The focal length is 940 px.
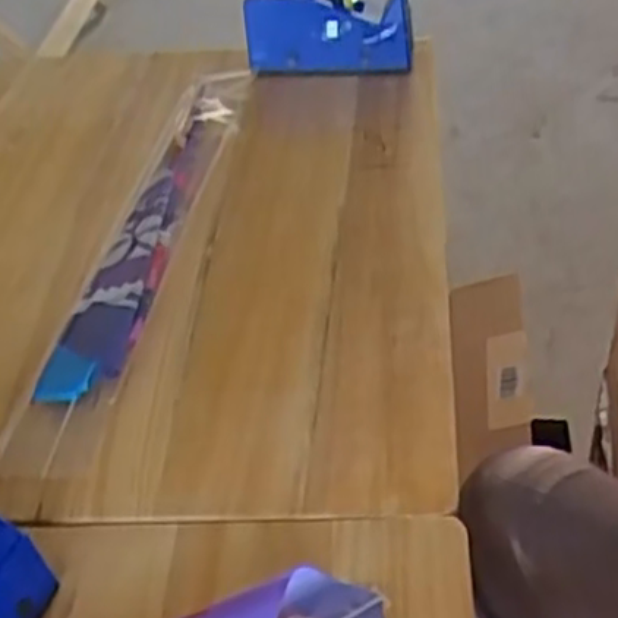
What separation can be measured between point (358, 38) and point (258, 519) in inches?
29.50

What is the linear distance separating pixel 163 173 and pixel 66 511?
0.460 metres

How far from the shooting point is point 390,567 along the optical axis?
64.1 centimetres

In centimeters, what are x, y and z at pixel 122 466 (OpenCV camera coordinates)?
(-14.9, 12.6, 75.0)

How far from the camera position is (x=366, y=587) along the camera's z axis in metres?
0.634

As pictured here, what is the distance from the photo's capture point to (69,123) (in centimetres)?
117.0

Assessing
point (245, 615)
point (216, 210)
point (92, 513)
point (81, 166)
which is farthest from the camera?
point (81, 166)

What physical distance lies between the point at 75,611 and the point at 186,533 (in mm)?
93

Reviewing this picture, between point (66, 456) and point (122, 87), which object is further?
point (122, 87)

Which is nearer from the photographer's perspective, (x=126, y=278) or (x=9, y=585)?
(x=9, y=585)

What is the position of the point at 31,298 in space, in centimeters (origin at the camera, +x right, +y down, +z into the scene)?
(-29.0, -1.1, 99.4)

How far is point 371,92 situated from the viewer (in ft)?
3.839

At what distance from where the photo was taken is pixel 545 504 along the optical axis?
2.160ft

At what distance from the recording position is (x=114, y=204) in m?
1.123

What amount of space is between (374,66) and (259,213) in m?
0.350

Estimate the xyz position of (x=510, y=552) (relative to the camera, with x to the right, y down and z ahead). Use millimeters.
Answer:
(145, 175, 661)

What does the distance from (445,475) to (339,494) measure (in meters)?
0.086

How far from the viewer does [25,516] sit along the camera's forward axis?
745 millimetres

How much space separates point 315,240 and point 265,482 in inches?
11.22

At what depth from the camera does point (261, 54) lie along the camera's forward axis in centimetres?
120.8

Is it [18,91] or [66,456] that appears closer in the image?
[66,456]

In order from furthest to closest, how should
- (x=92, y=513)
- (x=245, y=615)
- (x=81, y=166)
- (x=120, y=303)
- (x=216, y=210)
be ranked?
(x=81, y=166)
(x=216, y=210)
(x=120, y=303)
(x=92, y=513)
(x=245, y=615)

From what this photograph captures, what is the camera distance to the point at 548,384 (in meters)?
1.703
